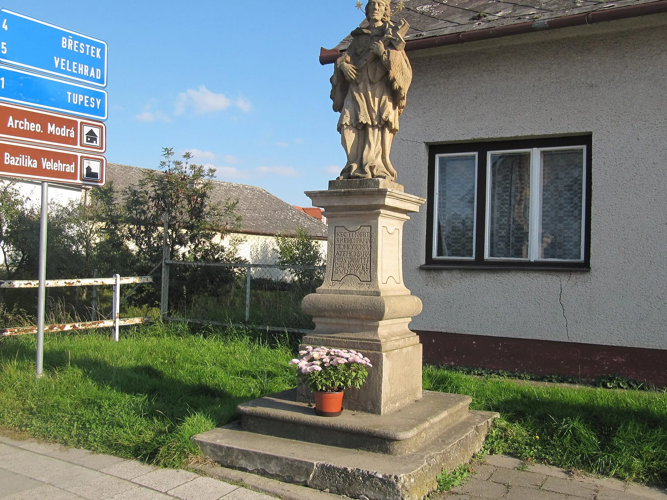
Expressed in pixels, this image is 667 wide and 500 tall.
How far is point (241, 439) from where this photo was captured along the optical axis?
4405 mm

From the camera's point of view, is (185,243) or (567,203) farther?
(185,243)

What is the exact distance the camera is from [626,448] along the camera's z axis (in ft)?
14.4

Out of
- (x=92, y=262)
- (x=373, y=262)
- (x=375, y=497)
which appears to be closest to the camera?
(x=375, y=497)

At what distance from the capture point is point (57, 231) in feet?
32.3

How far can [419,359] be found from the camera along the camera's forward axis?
5.07 m

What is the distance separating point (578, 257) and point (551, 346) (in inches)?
41.5

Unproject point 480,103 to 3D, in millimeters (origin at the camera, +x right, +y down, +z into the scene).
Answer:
(1762, -1752, 7305)

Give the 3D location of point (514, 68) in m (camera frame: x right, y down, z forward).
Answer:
(2.11, -2.12, 7.12)

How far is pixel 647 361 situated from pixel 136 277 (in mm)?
6894

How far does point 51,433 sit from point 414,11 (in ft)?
21.0

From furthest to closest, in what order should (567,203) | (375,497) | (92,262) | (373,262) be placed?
(92,262) > (567,203) > (373,262) > (375,497)

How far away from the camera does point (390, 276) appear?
16.0ft

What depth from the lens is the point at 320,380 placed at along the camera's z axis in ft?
14.2

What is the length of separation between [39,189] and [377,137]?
1156 centimetres

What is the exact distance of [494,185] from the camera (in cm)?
744

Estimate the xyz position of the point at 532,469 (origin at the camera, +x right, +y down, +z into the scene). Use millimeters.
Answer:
(1444, 1588, 4427)

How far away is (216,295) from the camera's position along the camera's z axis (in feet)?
32.9

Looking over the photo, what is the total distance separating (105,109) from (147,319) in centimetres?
338

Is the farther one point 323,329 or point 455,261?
point 455,261

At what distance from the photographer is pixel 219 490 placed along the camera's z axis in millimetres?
3954

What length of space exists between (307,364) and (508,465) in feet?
5.50

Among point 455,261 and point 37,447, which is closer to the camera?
point 37,447
